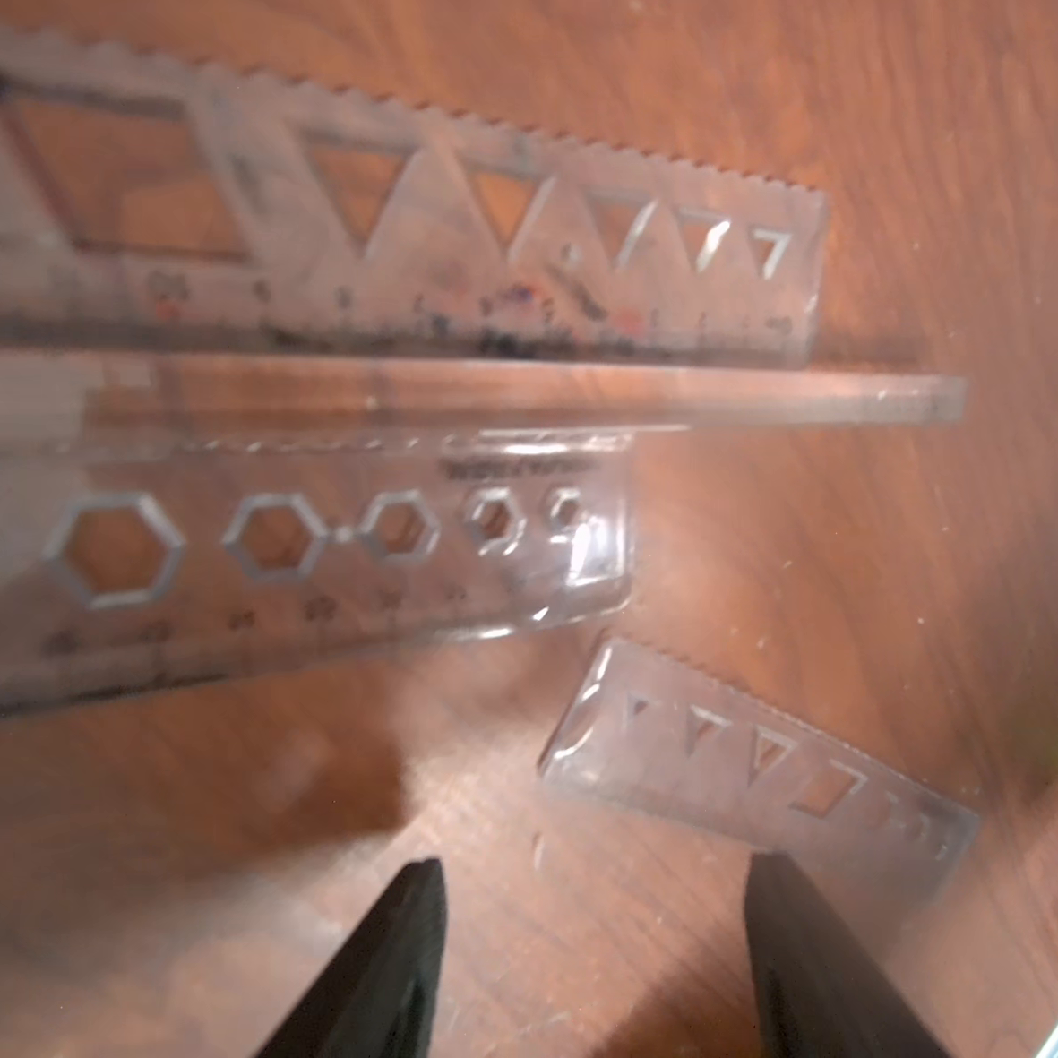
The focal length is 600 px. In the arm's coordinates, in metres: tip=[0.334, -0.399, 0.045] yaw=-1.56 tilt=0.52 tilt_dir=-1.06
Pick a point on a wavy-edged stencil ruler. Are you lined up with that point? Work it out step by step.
Wavy-edged stencil ruler: pixel (20, 186)
Spot straight below the gripper: (543, 774)
Gap right in the image: about -0.062 m
Gap up in the image: about 0.092 m
Image right, in the arm's axes = (cos(yaw), sin(yaw)) = (cos(-1.56), sin(-1.56)) = (0.011, -1.000)
Image up, in the arm's axes = (-sin(yaw), cos(yaw)) = (1.000, 0.011)
Move = gap right * image right + gap up * image up = -0.062 * (0.011, -1.000) + 0.092 * (1.000, 0.011) = (0.091, 0.063) m
Goal = tip + move = (0.334, -0.399) + (0.091, 0.063) = (0.425, -0.336) m
Distance to move = sqrt(0.091^2 + 0.063^2) = 0.111 m
Lined up (within 0.02 m)? 0.111 >= 0.02, so no
